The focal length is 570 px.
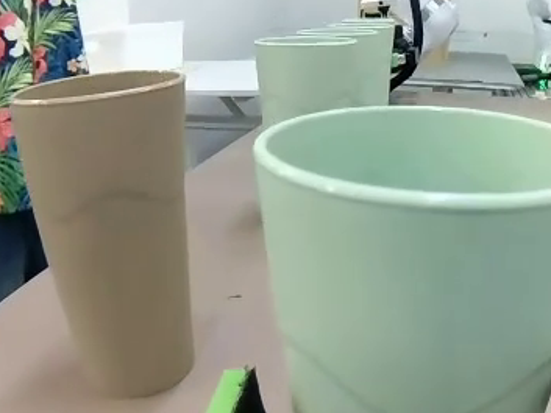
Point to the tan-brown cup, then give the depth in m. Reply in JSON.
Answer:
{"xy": [111, 236], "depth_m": 0.255}

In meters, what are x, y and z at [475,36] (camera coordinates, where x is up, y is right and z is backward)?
(1.100, 1.257, -3.355)

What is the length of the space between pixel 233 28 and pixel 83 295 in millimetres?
2829

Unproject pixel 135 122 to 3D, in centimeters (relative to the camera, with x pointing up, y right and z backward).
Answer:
(3.6, -6.2, -24.0)

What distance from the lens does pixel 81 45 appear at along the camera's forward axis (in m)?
0.836

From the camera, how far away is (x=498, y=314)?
0.094m

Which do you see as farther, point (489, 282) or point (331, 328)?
point (331, 328)

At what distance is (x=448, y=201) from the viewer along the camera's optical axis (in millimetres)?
83

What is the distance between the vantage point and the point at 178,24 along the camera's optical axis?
1745 millimetres

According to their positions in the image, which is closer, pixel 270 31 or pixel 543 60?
pixel 543 60

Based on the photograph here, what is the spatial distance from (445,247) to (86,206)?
197 millimetres

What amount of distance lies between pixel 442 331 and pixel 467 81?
206.0 cm

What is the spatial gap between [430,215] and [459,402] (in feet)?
0.154

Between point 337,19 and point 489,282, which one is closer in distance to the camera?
point 489,282

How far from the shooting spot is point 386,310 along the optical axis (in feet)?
0.327

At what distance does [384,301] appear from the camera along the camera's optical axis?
0.098 m

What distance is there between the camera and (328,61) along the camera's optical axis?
442 millimetres

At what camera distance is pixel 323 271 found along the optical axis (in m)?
0.104
